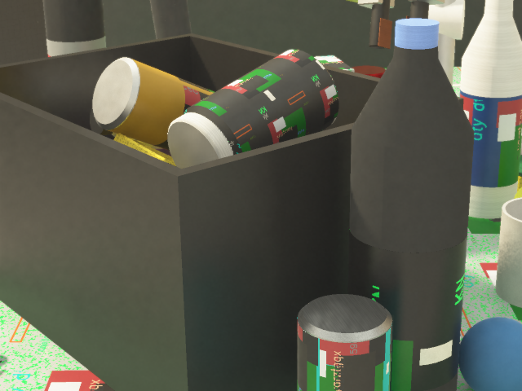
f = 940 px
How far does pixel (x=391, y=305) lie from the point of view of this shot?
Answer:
Pixel (x=391, y=305) appears at a camera distance of 686 mm.
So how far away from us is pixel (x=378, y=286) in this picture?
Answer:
The distance from the camera to pixel (x=378, y=286) comes out to 687 mm.
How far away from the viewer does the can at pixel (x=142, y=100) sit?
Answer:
Measured from the camera, the can at pixel (x=142, y=100) is 802 mm away.
